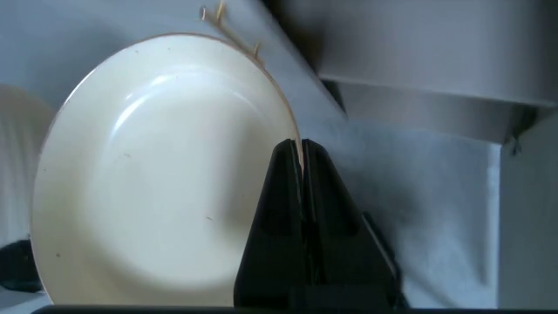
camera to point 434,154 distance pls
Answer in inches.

32.2

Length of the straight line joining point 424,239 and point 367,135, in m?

0.345

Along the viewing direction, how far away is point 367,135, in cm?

90.6

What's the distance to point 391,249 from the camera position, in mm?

822

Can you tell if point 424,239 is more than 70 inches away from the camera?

nope

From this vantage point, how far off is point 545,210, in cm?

45.5

